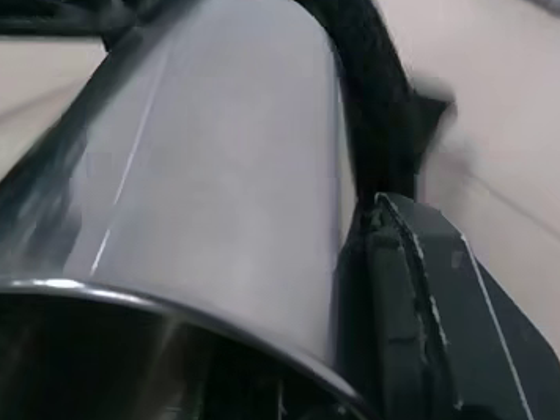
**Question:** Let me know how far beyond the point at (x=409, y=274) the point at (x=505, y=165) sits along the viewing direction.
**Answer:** Approximately 0.185 m.

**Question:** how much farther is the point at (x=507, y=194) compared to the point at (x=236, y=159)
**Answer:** Approximately 0.176 m.

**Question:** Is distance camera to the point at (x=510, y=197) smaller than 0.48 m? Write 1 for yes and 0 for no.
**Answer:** 1

